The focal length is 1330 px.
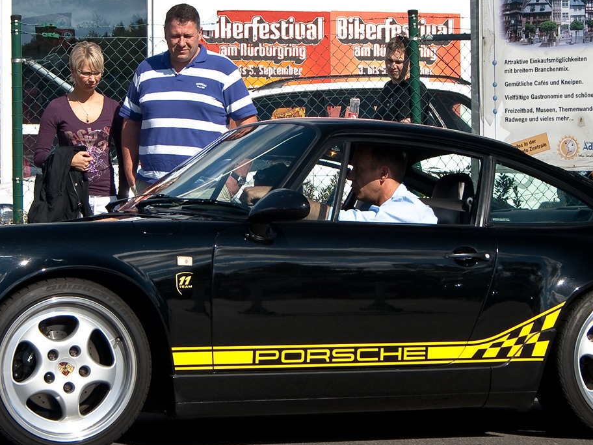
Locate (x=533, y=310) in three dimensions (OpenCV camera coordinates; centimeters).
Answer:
(103, 38, 586)

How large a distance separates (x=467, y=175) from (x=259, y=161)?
969 mm

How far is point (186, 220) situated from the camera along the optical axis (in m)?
5.46

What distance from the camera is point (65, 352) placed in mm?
5198

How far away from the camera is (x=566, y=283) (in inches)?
233

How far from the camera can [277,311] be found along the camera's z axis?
540cm

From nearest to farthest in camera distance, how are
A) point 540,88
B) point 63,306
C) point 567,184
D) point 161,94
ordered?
point 63,306 → point 567,184 → point 161,94 → point 540,88

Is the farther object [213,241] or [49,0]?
[49,0]

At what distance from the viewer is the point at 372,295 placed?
5544mm

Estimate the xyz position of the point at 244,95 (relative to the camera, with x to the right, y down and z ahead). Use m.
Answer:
(-0.32, -0.77, 8.05)

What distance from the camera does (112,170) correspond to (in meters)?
8.78

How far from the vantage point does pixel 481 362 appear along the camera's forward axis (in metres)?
5.78

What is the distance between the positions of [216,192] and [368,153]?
0.72 metres

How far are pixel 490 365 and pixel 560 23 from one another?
4.12 metres

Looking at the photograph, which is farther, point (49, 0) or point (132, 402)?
point (49, 0)

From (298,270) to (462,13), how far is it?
580 inches

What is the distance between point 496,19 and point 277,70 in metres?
9.32

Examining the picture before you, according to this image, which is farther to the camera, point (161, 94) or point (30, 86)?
point (30, 86)

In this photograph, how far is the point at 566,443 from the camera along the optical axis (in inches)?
238

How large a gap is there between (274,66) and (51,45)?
3093 mm

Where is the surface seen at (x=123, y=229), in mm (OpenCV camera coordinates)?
(-694, 30, 5318)

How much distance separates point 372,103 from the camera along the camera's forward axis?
11.4m

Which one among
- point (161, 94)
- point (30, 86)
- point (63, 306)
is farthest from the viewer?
point (30, 86)
